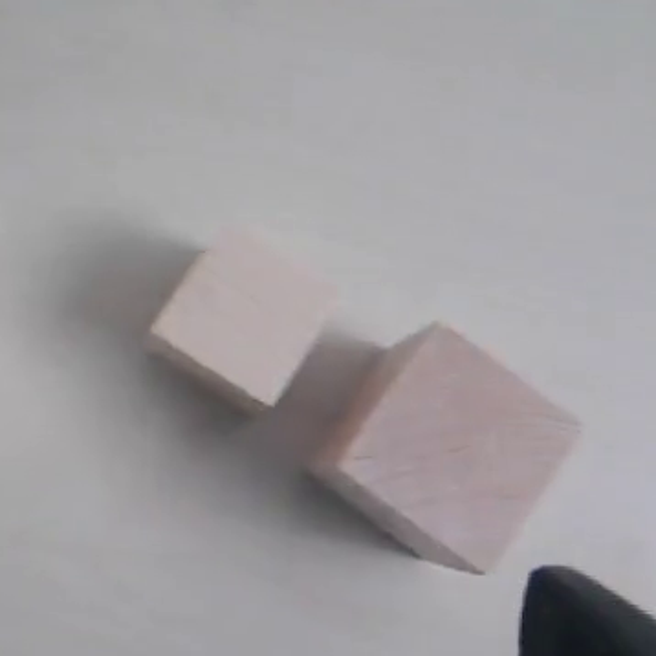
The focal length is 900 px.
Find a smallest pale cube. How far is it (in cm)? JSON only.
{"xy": [244, 317], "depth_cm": 25.1}
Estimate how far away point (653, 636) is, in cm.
9.6
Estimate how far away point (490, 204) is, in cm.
29.9
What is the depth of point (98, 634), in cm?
27.8
